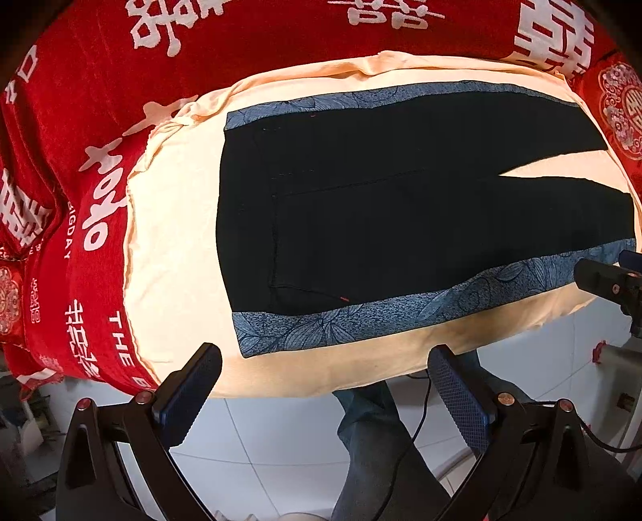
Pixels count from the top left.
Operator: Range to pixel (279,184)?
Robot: 0.277 meters
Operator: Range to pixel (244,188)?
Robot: 0.280 meters
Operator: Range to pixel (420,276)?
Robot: 0.247 meters
